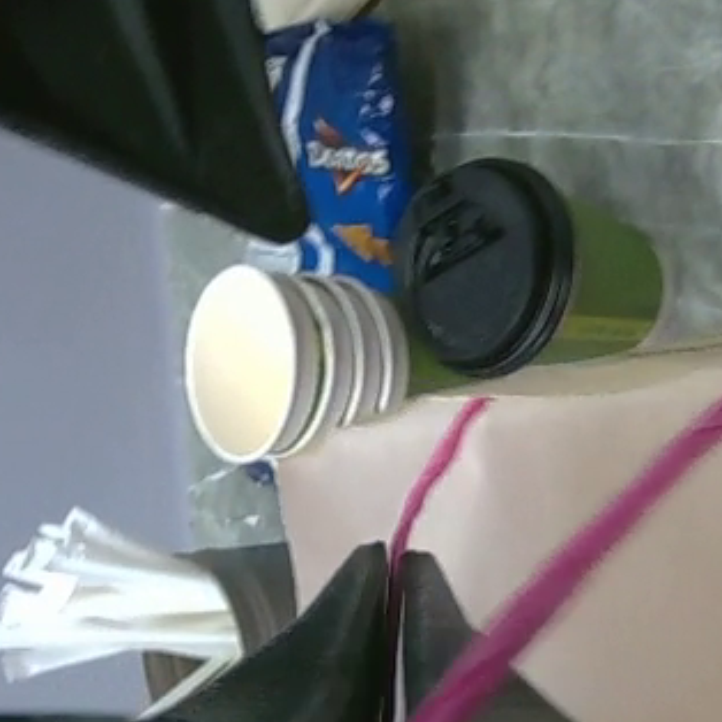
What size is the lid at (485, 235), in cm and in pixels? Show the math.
Physical span ≈ 8.5 cm
Edge pixels: (485, 159), (485, 375)
Span in the image = 375 − 159 = 216 px
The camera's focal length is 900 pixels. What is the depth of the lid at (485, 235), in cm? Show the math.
Distance from the camera = focal length × physical span ÷ span in the image = 900 × 8.5 ÷ 216 = 35.4 cm
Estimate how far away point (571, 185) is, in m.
0.470
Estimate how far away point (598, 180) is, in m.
0.459
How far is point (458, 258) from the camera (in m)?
0.371
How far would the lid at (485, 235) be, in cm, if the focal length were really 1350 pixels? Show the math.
Distance from the camera = focal length × physical span ÷ span in the image = 1350 × 8.5 ÷ 216 = 53.1 cm
